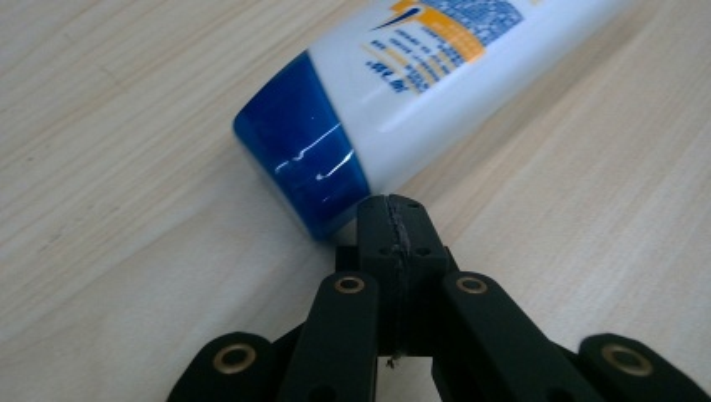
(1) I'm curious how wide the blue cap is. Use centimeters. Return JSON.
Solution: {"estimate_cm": 2.4}
